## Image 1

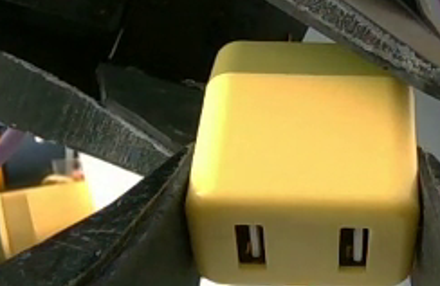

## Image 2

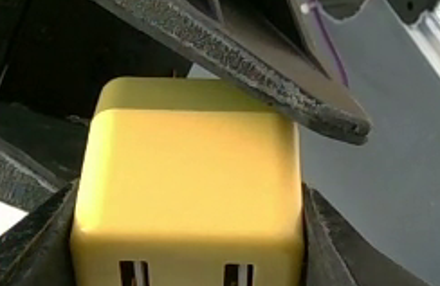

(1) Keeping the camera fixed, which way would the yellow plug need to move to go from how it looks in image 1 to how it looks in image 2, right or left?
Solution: Left.
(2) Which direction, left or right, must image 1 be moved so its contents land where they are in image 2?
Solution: Left.
